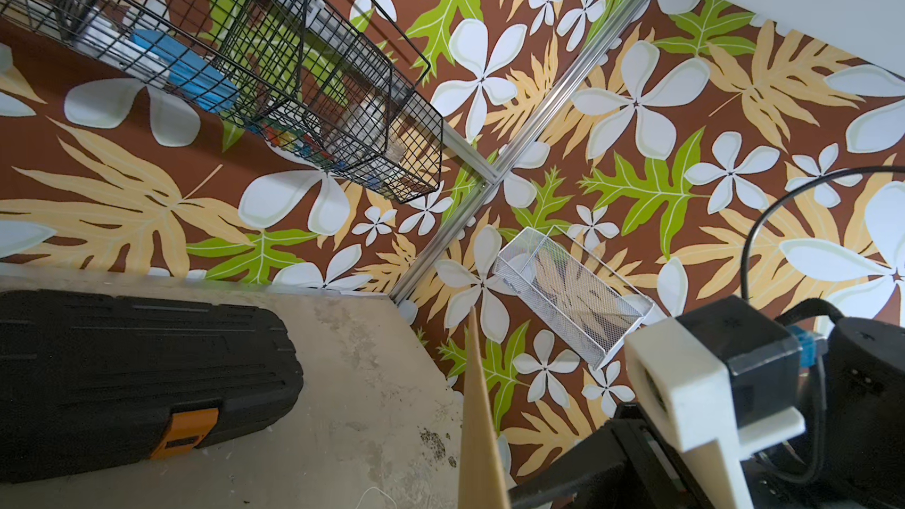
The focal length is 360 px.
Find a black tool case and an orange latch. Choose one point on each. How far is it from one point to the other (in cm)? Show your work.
Black tool case: at (96, 369), depth ≈ 27.8 cm
Orange latch: at (191, 425), depth ≈ 31.1 cm
Difference in the image plane ≈ 7.2 cm
Depth difference = 31.1 - 27.8 = 3.3 cm
Straight-line distance = √(difference in the image plane² + depth difference²) = √(7.2² + 3.3²) = 7.9 cm
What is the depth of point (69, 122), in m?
0.332
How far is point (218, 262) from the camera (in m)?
0.527
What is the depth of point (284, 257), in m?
0.602
